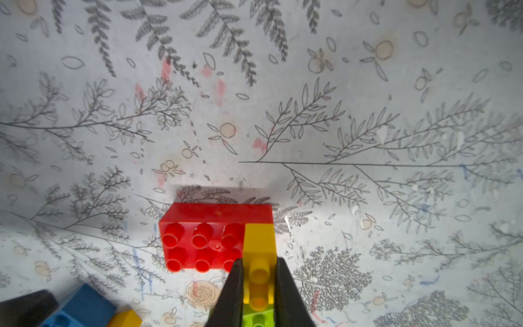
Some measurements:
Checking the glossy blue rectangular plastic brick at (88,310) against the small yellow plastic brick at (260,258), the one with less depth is the small yellow plastic brick.
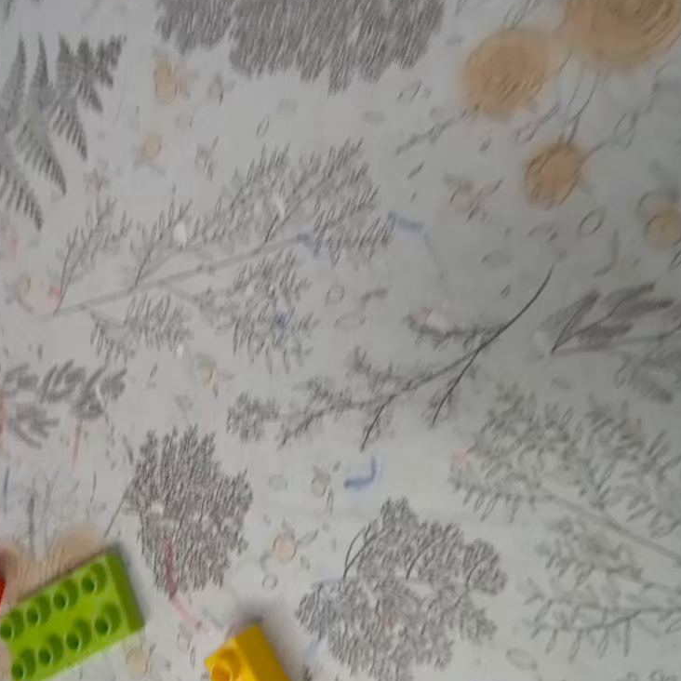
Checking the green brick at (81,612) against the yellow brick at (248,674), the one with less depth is the yellow brick.
